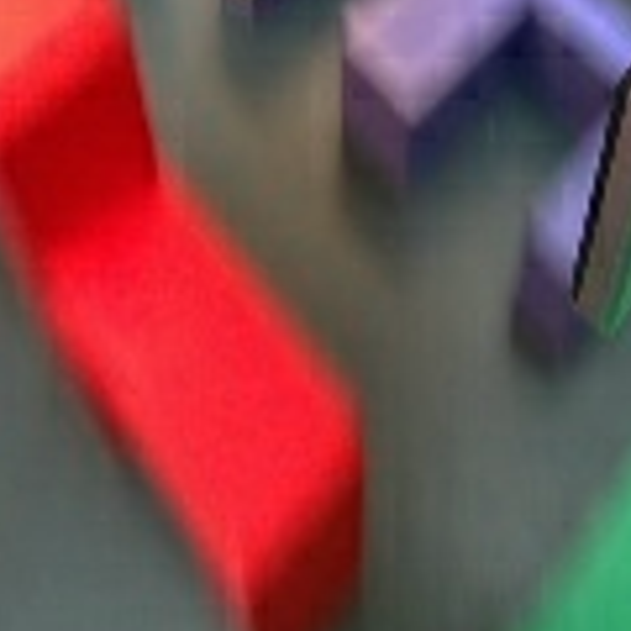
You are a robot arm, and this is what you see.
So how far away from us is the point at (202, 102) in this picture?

0.273 m

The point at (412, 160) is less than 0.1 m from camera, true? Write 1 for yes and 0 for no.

0

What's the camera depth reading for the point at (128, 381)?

0.160 m

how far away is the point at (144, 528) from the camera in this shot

0.219 m

